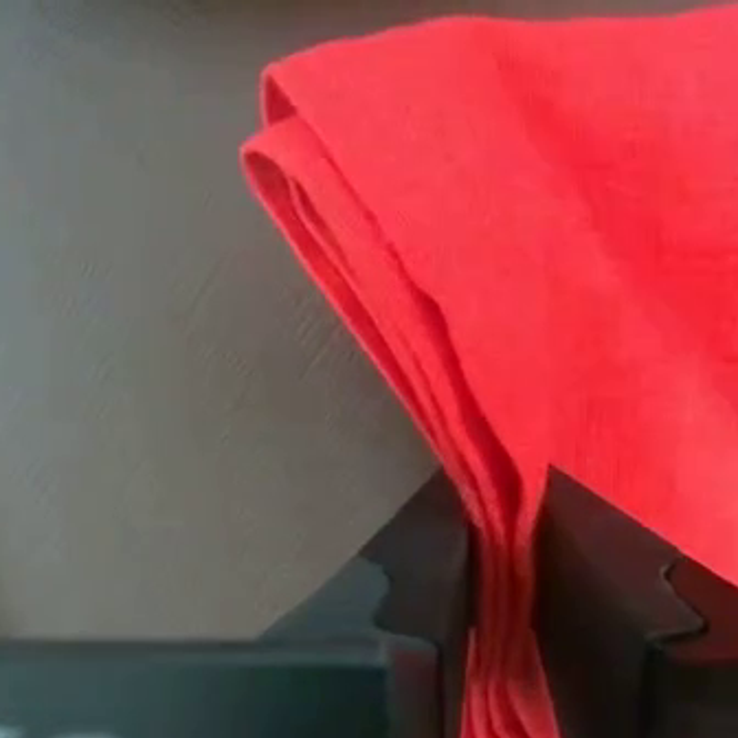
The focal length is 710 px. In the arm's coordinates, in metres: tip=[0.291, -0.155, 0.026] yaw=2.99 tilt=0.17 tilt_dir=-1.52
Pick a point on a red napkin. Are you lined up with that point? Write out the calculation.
Red napkin: at (717, 244)
Where the gripper would land: (497, 512)
Error right in the image ≈ 0.035 m
Error up in the image ≈ 0.041 m
Image right, in the arm's axes = (cos(yaw), sin(yaw)) = (cos(2.99), sin(2.99)) = (-0.989, 0.151)
Image up, in the arm's axes = (-sin(yaw), cos(yaw)) = (-0.151, -0.989)
Move = error right · image right + error up · image up = 0.035 · (-0.989, 0.151) + 0.041 · (-0.151, -0.989) = (-0.041, -0.035) m
Goal = tip + move = (0.291, -0.155) + (-0.041, -0.035) = (0.250, -0.190) m
Distance to move = √((-0.041)² + (-0.035)²) = 0.054 m
Lined up (within 0.02 m)? 0.054 ≥ 0.02, so no
